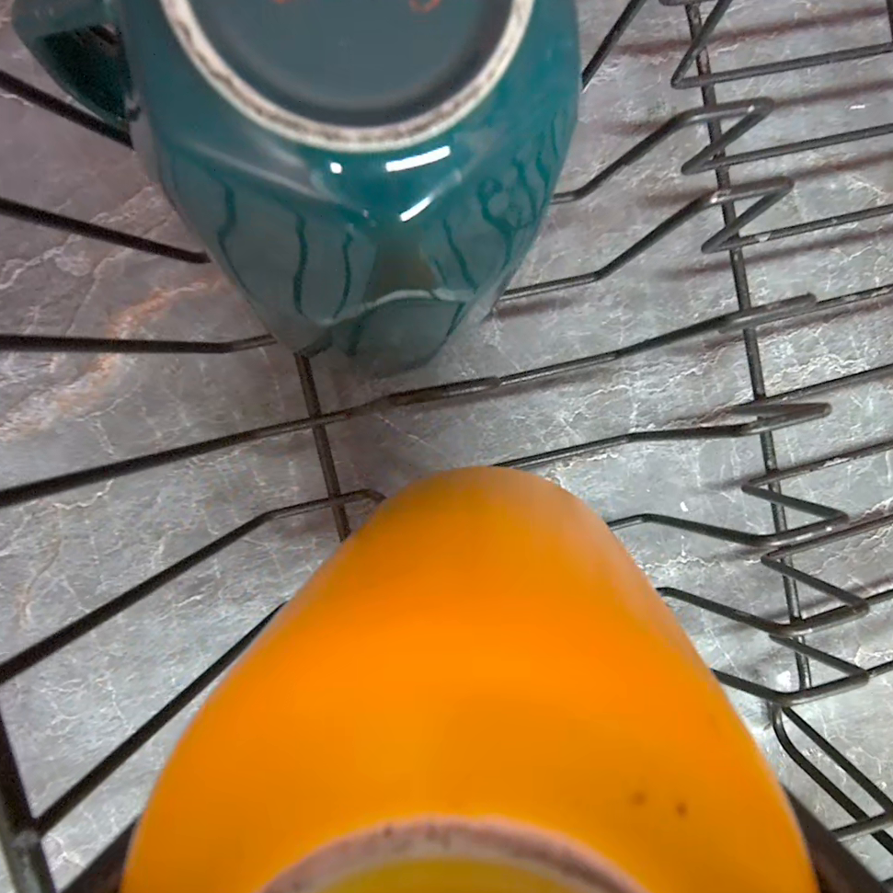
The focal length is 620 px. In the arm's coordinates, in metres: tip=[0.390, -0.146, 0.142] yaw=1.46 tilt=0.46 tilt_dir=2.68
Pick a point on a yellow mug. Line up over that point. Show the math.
Yellow mug: pixel (468, 816)
Spot straight below the gripper: (405, 601)
Offset right in the image ≈ -0.005 m (as if seen from straight overhead; perspective puts the point's pixel right of the landing spot)
Offset up in the image ≈ 0.022 m (as if seen from straight overhead; perspective puts the point's pixel below the landing spot)
Image right, in the arm's axes = (cos(yaw), sin(yaw)) = (cos(1.46), sin(1.46)) = (0.111, 0.994)
Image up, in the arm's axes = (-sin(yaw), cos(yaw)) = (-0.994, 0.111)
Move = offset right * image right + offset up * image up = -0.005 * (0.111, 0.994) + 0.022 * (-0.994, 0.111) = (-0.022, -0.003) m
New position = tip + move = (0.390, -0.146) + (-0.022, -0.003) = (0.368, -0.149) m
Length of the move = sqrt((-0.022)^2 + (-0.003)^2) = 0.022 m
Lined up before the move (within 0.02 m)? 0.022 >= 0.02, so no
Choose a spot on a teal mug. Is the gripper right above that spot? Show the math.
Teal mug: pixel (334, 68)
Spot straight below the gripper: (405, 601)
Offset right in the image ≈ -0.018 m
Offset up in the image ≈ 0.097 m
Image right, in the arm's axes = (cos(yaw), sin(yaw)) = (cos(1.46), sin(1.46)) = (0.111, 0.994)
Image up, in the arm's axes = (-sin(yaw), cos(yaw)) = (-0.994, 0.111)
Move = offset right * image right + offset up * image up = -0.018 * (0.111, 0.994) + 0.097 * (-0.994, 0.111) = (-0.098, -0.007) m
New position = tip + move = (0.390, -0.146) + (-0.098, -0.007) = (0.292, -0.153) m
Length of the move = sqrt((-0.098)^2 + (-0.007)^2) = 0.098 m
Lined up (within 0.02 m)? 0.098 >= 0.02, so no
